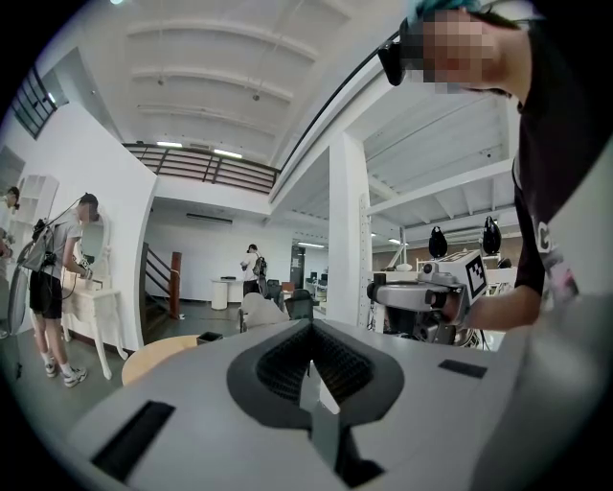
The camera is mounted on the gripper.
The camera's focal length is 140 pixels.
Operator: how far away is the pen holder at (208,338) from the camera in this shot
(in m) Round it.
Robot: 0.5
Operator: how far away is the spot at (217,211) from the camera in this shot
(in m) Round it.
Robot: 3.6
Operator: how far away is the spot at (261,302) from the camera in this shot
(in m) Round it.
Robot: 1.5
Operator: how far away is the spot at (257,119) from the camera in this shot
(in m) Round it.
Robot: 3.9
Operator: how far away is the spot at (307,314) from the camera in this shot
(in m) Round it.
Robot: 2.2
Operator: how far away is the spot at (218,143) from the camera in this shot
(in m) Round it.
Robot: 4.7
